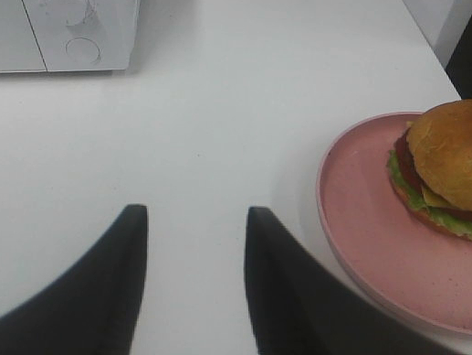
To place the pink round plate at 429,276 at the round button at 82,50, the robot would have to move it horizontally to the left in the image.
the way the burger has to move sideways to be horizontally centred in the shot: left.
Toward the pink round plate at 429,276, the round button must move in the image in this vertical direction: down.
